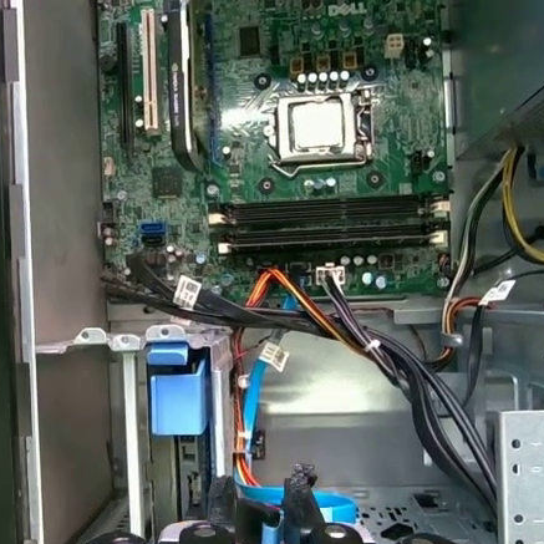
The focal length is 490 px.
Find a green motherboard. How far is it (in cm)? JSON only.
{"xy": [273, 130], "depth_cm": 34.5}
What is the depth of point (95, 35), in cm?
36.5
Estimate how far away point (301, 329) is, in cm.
29.3
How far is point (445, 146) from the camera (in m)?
0.336
